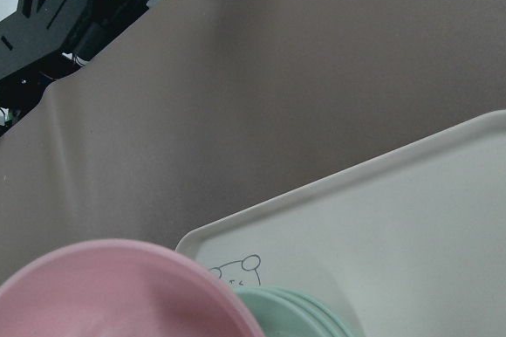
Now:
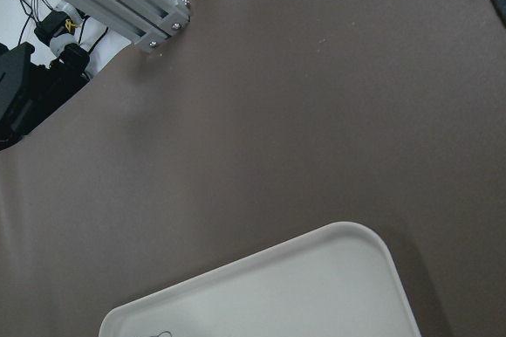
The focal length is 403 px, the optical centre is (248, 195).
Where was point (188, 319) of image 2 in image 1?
[281, 240]
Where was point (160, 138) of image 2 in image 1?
[248, 44]
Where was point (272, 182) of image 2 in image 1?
[396, 76]
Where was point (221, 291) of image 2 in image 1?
[325, 205]
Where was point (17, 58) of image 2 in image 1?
out of view
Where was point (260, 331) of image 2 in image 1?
[378, 248]
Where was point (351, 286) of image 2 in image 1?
out of view
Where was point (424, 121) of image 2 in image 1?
out of view
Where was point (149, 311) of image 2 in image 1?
[232, 233]
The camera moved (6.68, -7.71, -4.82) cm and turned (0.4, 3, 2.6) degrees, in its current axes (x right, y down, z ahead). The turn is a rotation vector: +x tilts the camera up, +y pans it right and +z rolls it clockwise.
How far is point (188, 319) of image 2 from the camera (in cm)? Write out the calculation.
In image 1: (281, 240)
Lens distortion: small
Corrected for the turn = (281, 240) rotated by (-0.4, -3, -2.6) degrees = (262, 242)
Disparity in y = 242 - 319 = -77 px
Pixels from centre = 242 - 195 = 47 px
Depth = (focal length * move down - pixels from centre * move ahead) / disparity = (403 * (-7.71) - 47 * (-4.82)) / (-77) = (-3107.13 - (-226.54)) / (-77) = -2880.59 / (-77) = 37.4 cm
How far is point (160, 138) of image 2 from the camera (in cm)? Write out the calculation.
In image 1: (248, 44)
Lens distortion: small
Corrected for the turn = (248, 44) rotated by (-0.4, -3, -2.6) degrees = (220, 48)
Disparity in y = 48 - 138 = -90 px
Pixels from centre = 48 - 195 = -147 px
Depth = (focal length * move down - pixels from centre * move ahead) / disparity = (403 * (-7.71) - (-147) * (-4.82)) / (-90) = (-3107.13 - 708.54) / (-90) = -3815.67 / (-90) = 42.4 cm
